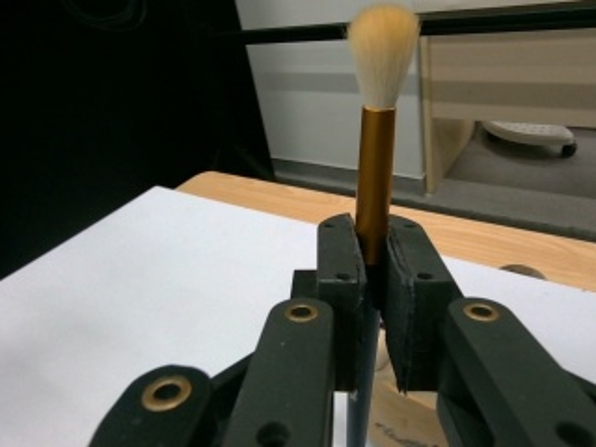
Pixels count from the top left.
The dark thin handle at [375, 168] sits 9.1 cm from the camera.
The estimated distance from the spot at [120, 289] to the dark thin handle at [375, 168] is 43.9 cm.
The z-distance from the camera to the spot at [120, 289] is 46.5 cm.
